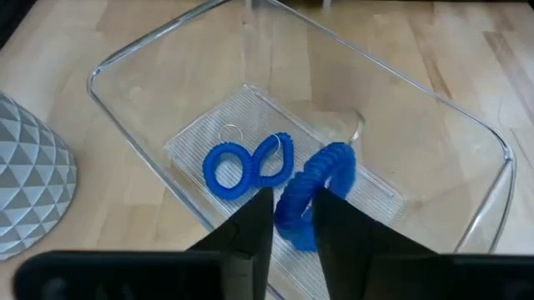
How far off is the bright blue spring keychain seen at 295,198 from the fingertips in each gripper direction? right by 0.0cm; up by 0.2cm; back by 0.2cm
